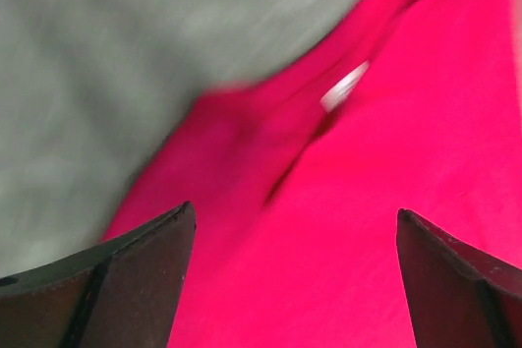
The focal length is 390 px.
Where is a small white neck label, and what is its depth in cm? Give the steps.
Pixel: (338, 92)
Edge pixels: (324, 108), (368, 64)
Span in pixels = √((368 − 324)² + (108 − 64)²) = 62 px
Physical span ≈ 3.8 cm
Distance from the camera = focal length × physical span / span in pixels = 390 × 3.8 / 62 = 23.9 cm
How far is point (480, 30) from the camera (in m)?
0.273
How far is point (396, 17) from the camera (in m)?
0.226
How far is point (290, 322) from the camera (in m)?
0.348
